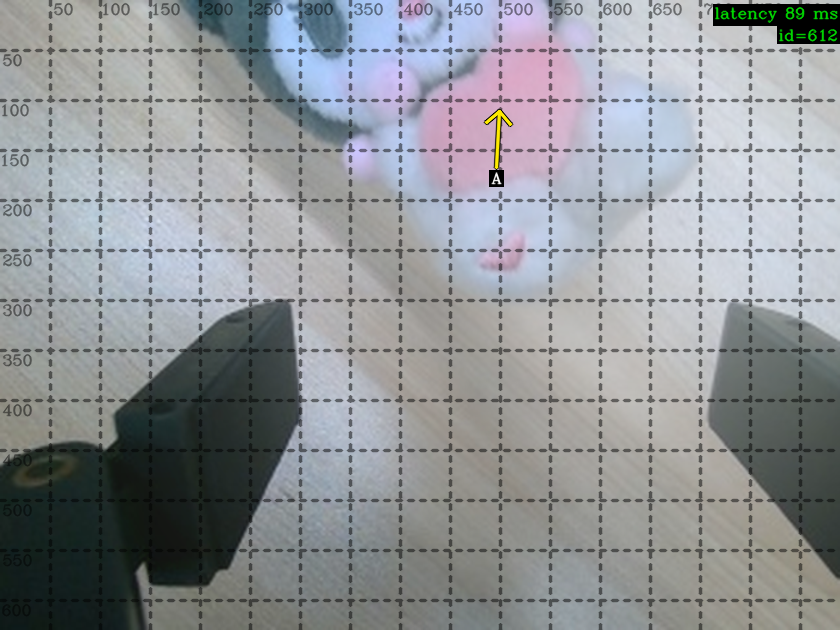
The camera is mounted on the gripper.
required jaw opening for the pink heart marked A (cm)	2.7
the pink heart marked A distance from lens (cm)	9.5
